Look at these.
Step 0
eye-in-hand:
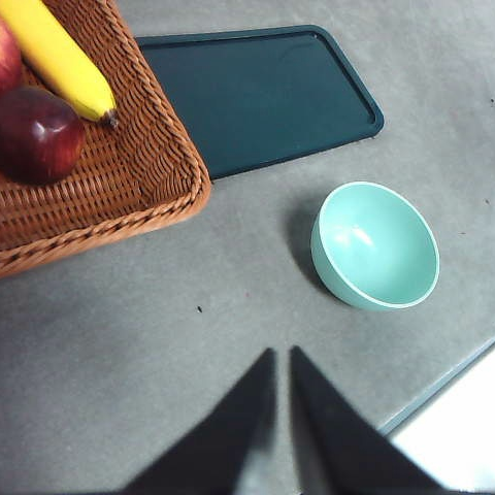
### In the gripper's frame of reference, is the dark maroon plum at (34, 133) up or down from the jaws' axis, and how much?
Estimate: 3.4 centimetres up.

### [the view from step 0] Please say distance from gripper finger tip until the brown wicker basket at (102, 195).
The fingertips are 29.1 centimetres from the brown wicker basket at (102, 195).

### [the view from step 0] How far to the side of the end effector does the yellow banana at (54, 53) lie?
Should be 17.5 centimetres left.

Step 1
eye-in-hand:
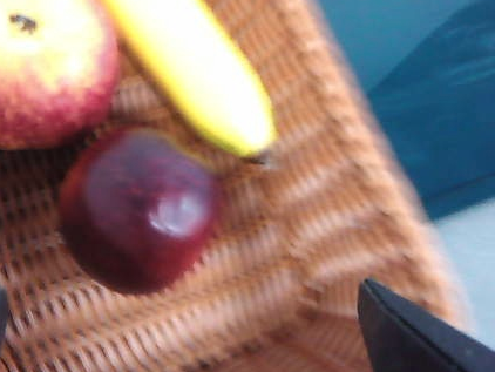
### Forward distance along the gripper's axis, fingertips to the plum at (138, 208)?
6.3 centimetres or so.

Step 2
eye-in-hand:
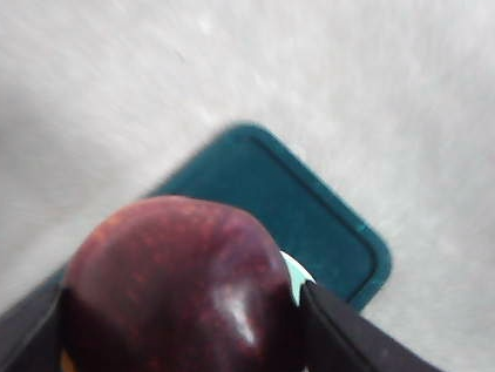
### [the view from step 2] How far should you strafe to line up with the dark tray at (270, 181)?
Roughly 6.6 centimetres right.

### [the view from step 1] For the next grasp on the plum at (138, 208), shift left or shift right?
From what I can see, left.

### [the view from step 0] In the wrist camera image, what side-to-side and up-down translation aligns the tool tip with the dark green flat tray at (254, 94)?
Approximately 3.2 centimetres left and 5.0 centimetres up.

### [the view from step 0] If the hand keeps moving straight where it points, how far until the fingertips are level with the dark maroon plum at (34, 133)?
Roughly 20.6 centimetres.

